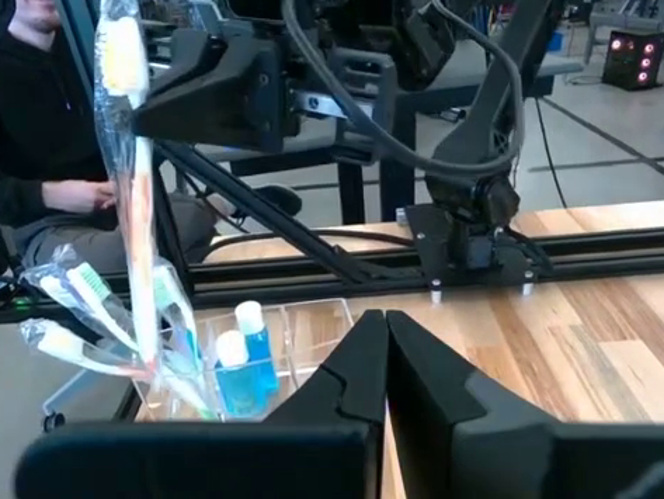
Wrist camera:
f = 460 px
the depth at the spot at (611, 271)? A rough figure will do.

53 centimetres.

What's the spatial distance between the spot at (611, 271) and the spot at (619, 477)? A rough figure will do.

59 centimetres.

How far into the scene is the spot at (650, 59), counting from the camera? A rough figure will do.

404 centimetres.

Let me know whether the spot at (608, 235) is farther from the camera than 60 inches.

Nope.

